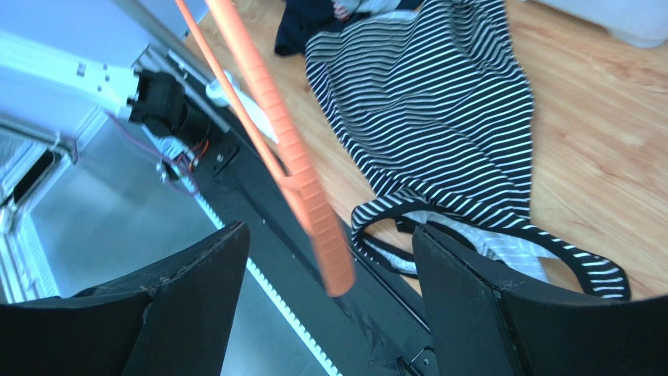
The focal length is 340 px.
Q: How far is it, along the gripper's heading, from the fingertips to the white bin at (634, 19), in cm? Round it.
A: approximately 29 cm
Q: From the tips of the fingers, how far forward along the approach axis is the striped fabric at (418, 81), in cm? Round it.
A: approximately 34 cm
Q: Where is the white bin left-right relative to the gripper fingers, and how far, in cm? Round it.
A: right 33 cm
